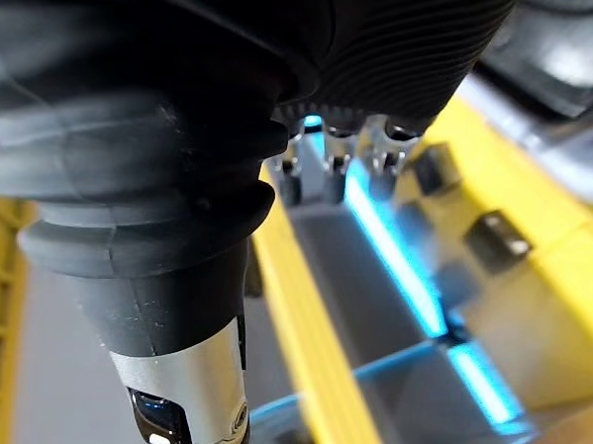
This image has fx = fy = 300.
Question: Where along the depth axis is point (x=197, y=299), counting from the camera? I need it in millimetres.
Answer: 68 millimetres.

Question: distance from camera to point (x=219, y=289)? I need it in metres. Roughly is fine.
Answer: 0.07 metres.

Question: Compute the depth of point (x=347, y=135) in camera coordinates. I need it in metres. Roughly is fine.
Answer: 0.15 metres.

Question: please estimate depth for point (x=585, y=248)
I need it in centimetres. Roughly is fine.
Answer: 46 centimetres.

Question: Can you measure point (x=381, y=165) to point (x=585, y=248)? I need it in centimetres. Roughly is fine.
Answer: 52 centimetres.

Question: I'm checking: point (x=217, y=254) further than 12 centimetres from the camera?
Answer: No.

